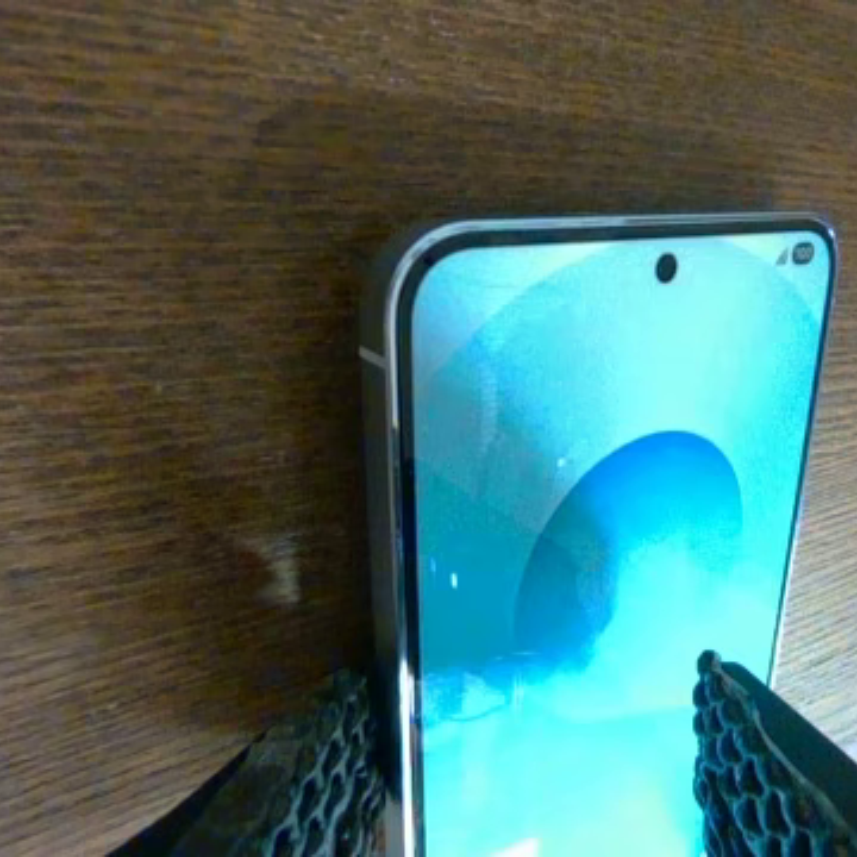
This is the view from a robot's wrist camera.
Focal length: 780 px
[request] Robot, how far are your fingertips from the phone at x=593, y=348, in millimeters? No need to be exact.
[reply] 44 mm
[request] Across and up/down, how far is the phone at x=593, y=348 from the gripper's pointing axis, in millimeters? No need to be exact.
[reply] 7 mm to the right, then 42 mm up
